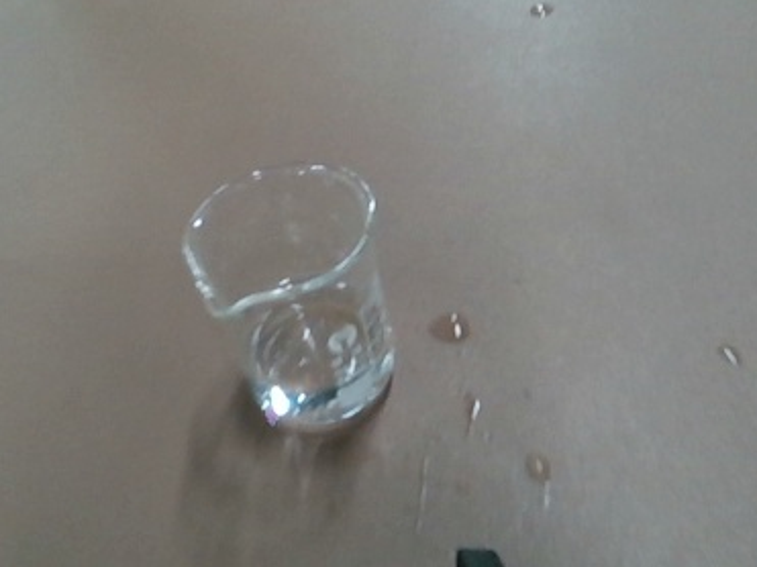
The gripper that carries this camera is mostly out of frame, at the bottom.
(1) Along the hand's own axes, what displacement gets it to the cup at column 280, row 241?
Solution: 1.1 centimetres right / 5.9 centimetres up / 11.9 centimetres forward
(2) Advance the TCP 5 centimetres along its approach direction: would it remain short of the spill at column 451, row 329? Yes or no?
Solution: Yes
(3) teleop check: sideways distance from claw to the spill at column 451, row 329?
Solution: 6.2 centimetres right
